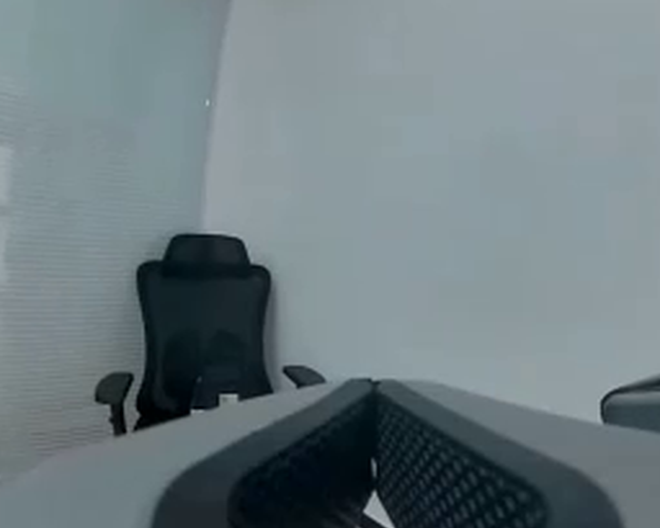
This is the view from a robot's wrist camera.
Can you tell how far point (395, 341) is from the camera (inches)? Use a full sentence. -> The z-distance from the camera to point (395, 341) is 47.7 in.
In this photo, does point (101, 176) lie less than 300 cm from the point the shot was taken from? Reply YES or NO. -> YES.
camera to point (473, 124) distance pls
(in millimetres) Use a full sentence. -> The estimated depth of point (473, 124) from the camera is 992 mm.
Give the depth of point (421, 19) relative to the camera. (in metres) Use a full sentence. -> Point (421, 19) is at a depth of 1.100 m.
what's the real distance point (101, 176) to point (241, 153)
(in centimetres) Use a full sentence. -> Point (101, 176) and point (241, 153) sit about 61.7 cm from each other.
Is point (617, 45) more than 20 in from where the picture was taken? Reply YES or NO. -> YES.
